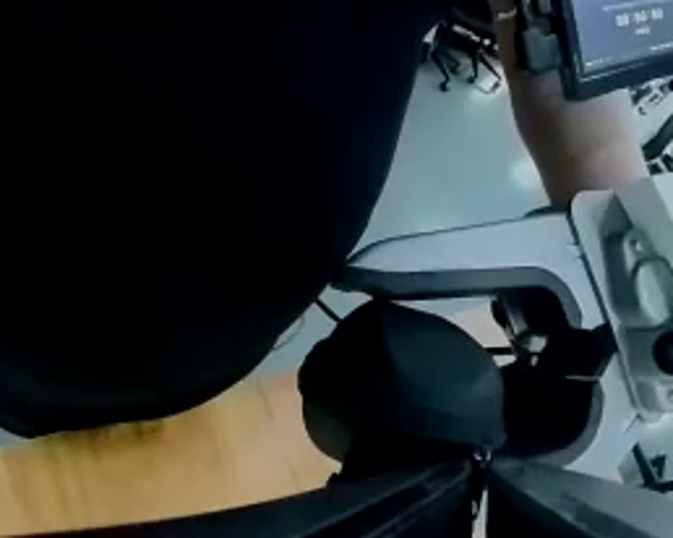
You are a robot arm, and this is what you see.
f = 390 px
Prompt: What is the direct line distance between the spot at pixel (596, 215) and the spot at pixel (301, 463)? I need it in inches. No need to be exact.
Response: 15

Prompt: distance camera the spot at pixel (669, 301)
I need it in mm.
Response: 102

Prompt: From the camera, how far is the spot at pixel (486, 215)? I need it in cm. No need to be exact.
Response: 220

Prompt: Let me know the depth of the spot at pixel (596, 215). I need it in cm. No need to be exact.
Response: 12

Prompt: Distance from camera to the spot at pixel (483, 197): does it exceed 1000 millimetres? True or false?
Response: true

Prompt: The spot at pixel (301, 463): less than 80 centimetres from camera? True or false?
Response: true

